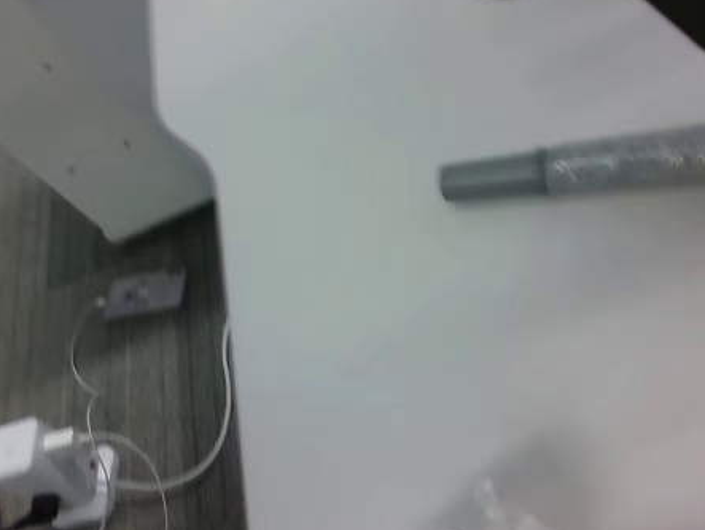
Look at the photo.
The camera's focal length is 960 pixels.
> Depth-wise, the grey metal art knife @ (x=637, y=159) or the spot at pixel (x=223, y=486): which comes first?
The grey metal art knife @ (x=637, y=159)
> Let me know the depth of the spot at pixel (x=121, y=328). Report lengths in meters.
1.55 meters
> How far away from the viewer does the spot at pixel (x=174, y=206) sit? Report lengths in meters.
1.57 meters
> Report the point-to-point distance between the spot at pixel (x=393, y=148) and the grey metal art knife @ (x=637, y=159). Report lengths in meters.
0.09 meters
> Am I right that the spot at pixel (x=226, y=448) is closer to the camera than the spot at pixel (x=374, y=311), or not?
No
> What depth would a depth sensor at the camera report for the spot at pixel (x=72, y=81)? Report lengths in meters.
1.30 meters
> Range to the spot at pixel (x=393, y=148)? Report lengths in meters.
0.32 meters
